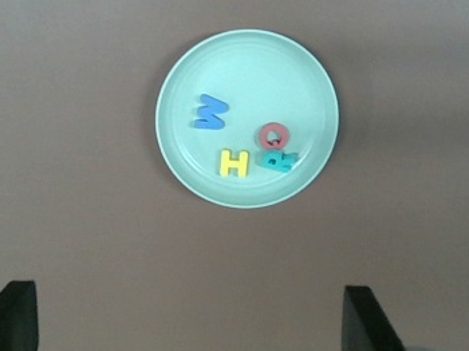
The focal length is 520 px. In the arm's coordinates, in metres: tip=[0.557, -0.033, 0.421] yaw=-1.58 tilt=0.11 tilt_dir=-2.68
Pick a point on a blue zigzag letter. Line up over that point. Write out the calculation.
Blue zigzag letter: pixel (209, 122)
Going straight down, the gripper lands at: (196, 102)
Offset right in the picture ≈ 0.014 m
Offset up in the picture ≈ -0.022 m
Picture right, in the arm's axes = (cos(yaw), sin(yaw)) = (cos(-1.58), sin(-1.58)) = (-0.009, -1.000)
Picture up, in the arm's axes = (-sin(yaw), cos(yaw)) = (1.000, -0.009)
Move = offset right × picture right + offset up × picture up = 0.014 × (-0.009, -1.000) + (-0.022) × (1.000, -0.009) = (-0.022, -0.014) m
Target = tip + move = (0.557, -0.033) + (-0.022, -0.014) = (0.535, -0.047) m
Length of the move = √((-0.022)² + (-0.014)²) = 0.026 m
Lined up before the move (within 0.02 m)? 0.026 ≥ 0.02, so no
